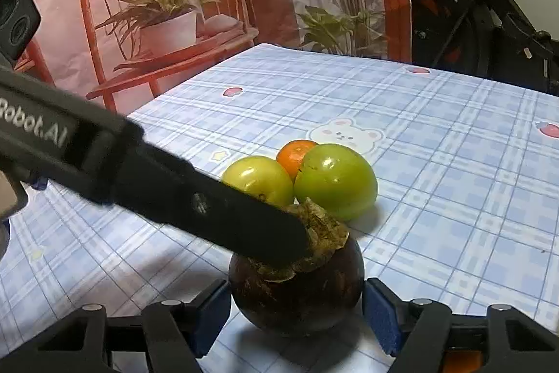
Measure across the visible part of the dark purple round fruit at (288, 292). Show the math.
Physical size ≈ 4.7 cm
Endpoints: (234, 301), (363, 280)
Size in pixels = √((363 - 234)² + (301 - 280)²) = 131 px
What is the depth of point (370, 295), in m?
0.122
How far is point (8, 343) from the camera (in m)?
0.179
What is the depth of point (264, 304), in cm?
12.1
